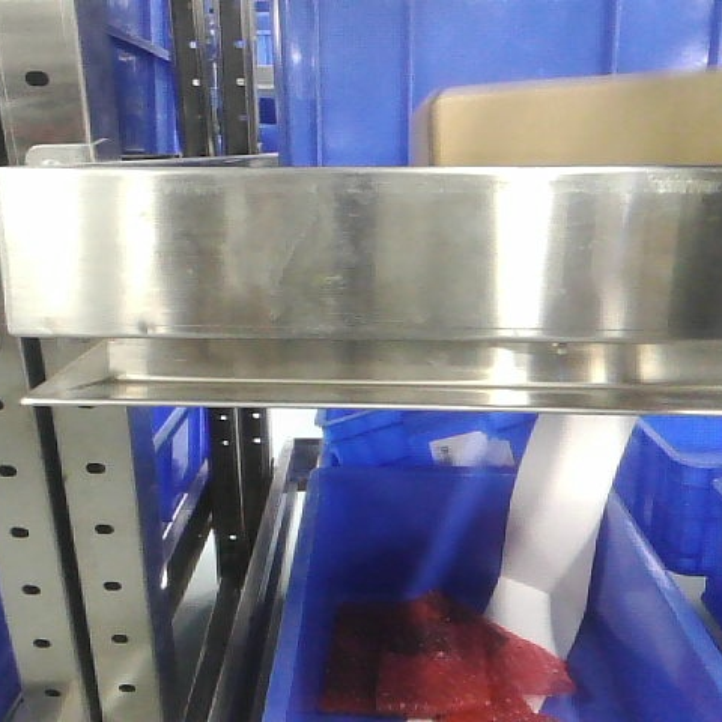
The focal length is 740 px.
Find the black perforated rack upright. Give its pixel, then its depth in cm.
(215, 44), 101.4 cm
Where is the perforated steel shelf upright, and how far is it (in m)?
(59, 513), 0.510 m
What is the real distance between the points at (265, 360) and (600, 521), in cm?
62.5
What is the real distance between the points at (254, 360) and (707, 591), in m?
0.825
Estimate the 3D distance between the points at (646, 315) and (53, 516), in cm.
39.7
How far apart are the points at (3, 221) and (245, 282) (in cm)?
10.2
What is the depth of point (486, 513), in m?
0.908
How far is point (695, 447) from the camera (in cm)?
136.1
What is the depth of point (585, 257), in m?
0.291
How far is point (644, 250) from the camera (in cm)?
28.9
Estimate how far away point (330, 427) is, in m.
0.960
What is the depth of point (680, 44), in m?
0.506
